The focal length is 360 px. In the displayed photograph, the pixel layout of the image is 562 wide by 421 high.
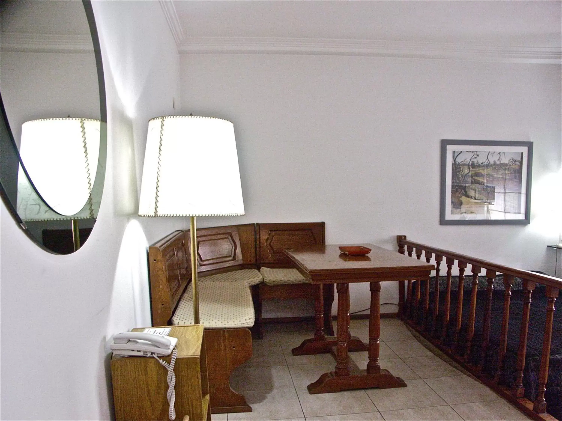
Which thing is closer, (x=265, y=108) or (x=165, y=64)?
(x=165, y=64)

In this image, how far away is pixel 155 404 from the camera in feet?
4.48

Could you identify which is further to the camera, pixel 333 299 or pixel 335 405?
pixel 333 299

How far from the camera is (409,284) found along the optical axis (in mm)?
3680

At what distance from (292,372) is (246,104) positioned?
262cm

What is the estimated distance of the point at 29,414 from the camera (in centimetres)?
90

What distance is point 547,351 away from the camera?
2098 millimetres

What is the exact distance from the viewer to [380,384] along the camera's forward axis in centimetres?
248

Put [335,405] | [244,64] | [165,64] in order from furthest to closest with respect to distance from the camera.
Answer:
[244,64] → [165,64] → [335,405]

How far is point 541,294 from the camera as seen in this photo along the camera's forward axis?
11.6ft

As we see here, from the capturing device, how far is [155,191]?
1.63 m

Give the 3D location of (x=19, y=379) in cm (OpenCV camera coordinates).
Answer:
(-62, 40, 86)

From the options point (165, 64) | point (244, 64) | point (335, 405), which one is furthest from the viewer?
point (244, 64)

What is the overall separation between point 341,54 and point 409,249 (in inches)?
85.7

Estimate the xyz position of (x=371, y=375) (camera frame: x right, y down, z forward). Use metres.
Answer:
(0.62, 1.13, 2.48)

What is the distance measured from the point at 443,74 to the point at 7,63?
4.13m

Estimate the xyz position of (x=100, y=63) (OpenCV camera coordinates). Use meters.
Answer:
(-0.70, -0.57, 1.41)

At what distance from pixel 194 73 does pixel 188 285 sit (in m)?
2.18

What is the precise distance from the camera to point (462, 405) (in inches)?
90.4

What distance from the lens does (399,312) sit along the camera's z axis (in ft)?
12.8

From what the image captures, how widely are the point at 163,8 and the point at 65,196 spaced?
2.34 metres

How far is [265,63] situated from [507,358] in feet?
10.9

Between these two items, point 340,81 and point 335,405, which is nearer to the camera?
point 335,405
